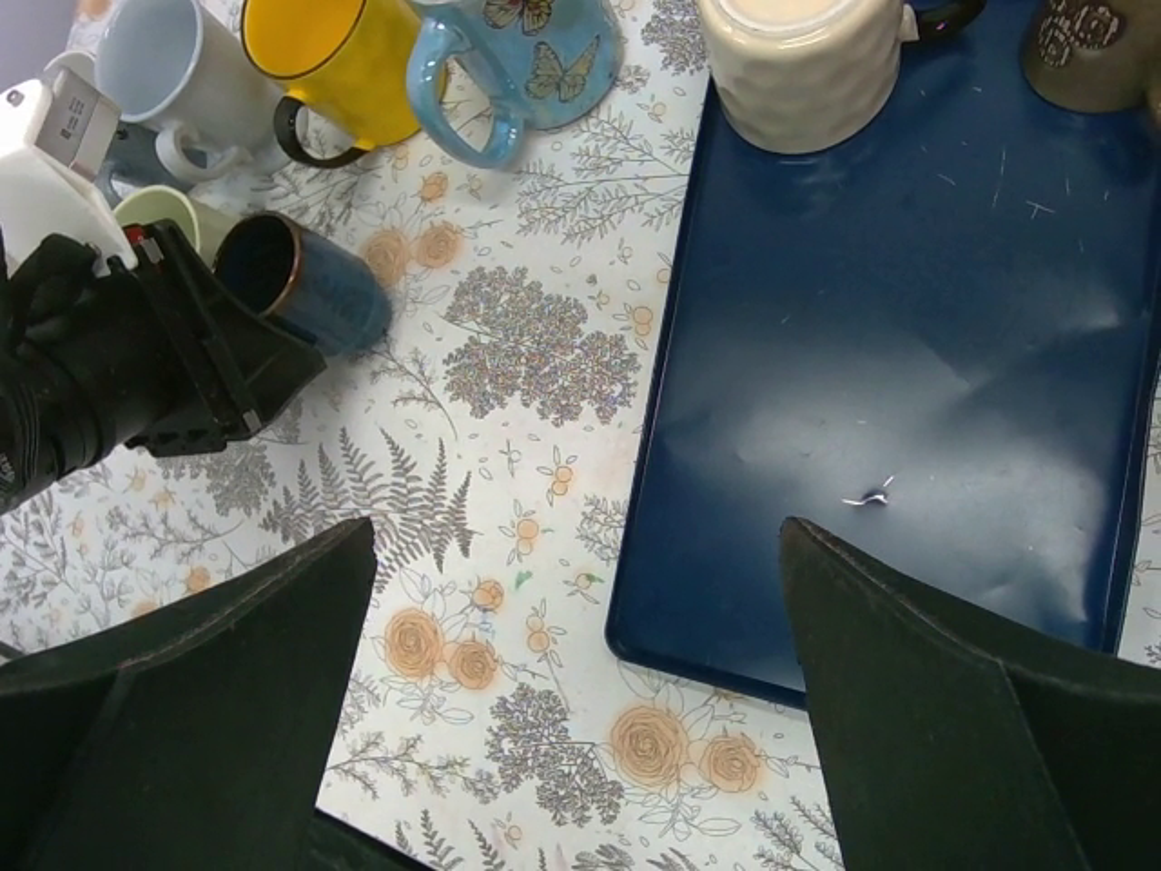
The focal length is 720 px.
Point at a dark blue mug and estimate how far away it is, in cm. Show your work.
Position in the image: (336, 307)
Endpoints: (282, 324), (330, 241)
Apparent size = sqrt((330 - 282)^2 + (324 - 241)^2) = 96 px
True size: about 5.1 cm
Distance = focal length * true size / apparent size = 720 * 5.1 / 96 = 38.2 cm
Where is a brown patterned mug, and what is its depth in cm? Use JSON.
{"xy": [1091, 49], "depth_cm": 28.6}
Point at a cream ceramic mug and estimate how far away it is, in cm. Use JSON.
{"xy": [804, 71], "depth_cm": 29.6}
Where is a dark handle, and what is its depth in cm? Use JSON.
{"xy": [287, 109], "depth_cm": 38.8}
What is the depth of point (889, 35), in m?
0.302
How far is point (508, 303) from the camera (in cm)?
41.5
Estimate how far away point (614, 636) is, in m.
0.368
